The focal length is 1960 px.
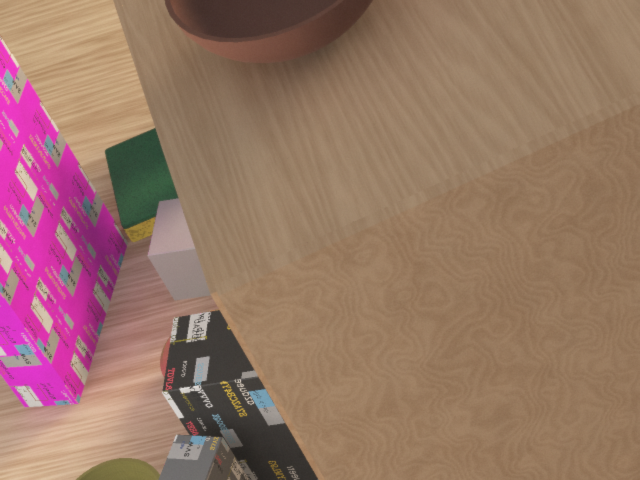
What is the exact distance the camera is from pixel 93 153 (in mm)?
1877

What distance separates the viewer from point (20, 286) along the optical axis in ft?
5.211

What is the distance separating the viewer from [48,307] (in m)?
1.628

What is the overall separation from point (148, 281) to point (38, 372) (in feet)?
0.487

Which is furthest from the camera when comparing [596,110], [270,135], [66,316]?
[66,316]

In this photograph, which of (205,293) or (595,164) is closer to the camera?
(595,164)

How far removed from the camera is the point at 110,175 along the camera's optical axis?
1808 millimetres

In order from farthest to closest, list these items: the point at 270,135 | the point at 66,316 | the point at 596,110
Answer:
the point at 66,316
the point at 270,135
the point at 596,110

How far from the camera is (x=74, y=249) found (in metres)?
1.680

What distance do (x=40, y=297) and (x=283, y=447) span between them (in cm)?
31.0

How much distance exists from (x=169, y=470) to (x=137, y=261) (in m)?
0.426

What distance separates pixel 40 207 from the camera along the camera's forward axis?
163.0 cm

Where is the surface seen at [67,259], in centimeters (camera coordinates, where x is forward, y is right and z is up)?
(166.6, -21.5, -1.7)

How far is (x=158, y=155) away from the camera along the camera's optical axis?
180.4 cm

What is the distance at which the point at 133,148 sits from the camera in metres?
1.822

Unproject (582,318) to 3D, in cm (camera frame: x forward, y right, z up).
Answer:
(101.2, 13.6, -4.1)

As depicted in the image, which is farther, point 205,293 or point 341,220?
point 205,293

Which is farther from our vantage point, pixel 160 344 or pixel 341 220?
pixel 160 344

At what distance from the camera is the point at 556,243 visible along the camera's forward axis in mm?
971

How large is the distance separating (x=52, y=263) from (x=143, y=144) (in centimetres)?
21.8

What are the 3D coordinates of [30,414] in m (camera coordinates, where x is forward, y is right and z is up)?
(1.675, -0.248, -0.149)

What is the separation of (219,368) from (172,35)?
0.351m

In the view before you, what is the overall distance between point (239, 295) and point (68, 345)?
0.742 m
